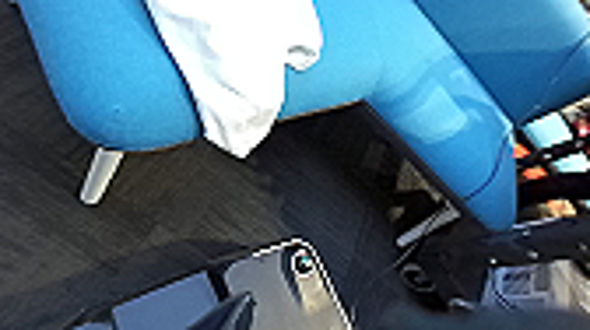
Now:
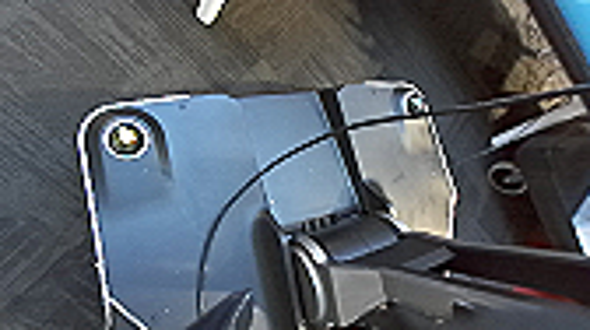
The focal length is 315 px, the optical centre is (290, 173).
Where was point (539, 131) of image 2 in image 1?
[430, 233]
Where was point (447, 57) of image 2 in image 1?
[343, 175]
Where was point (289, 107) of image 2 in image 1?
[178, 298]
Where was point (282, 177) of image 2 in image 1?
out of view
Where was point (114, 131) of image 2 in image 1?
out of view
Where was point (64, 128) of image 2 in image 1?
out of view
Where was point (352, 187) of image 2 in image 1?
out of view
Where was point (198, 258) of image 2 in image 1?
out of view
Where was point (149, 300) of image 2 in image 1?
out of view
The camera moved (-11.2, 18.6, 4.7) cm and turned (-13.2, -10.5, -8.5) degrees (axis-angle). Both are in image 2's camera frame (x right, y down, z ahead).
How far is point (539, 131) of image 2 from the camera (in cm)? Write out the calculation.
Same point in image 1: (430, 233)
Lens distortion: small
With the camera's turn undone = (430, 233) rotated by (13.2, 10.5, 8.5) degrees = (495, 188)
Parallax in y = 188 - 131 = 57 px
Pixels from centre = 188 - 173 = 15 px
Depth = (focal length × move down - pixels from centre × move ahead) / parallax = (315 × 18.6 - 15 × 4.7) / 57 = (5859 - 70.5) / 57 = 5788.5 / 57 = 101.6 cm
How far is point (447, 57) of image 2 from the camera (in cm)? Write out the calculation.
Same point in image 1: (343, 175)
Lens distortion: small
With the camera's turn undone = (343, 175) rotated by (13.2, 10.5, 8.5) degrees = (412, 113)
Parallax in y = 113 - 57 = 56 px
Pixels from centre = 113 - 173 = -60 px
Depth = (focal length × move down - pixels from centre × move ahead) / parallax = (315 × 18.6 - (-60) × 4.7) / 56 = (5859 - (-282)) / 56 = 6141 / 56 = 109.7 cm
